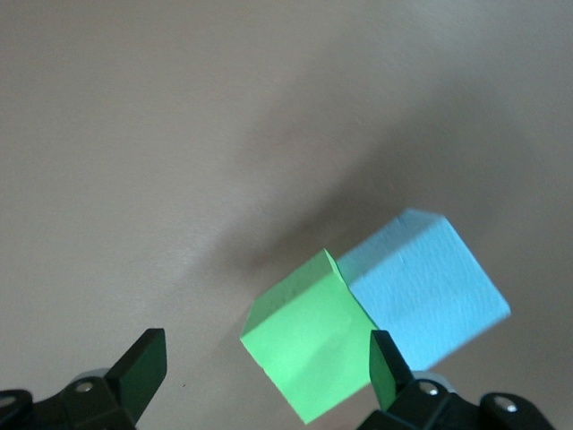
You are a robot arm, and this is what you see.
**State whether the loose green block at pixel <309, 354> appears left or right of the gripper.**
right

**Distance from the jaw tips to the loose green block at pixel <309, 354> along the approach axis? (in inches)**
approx. 0.6 inches

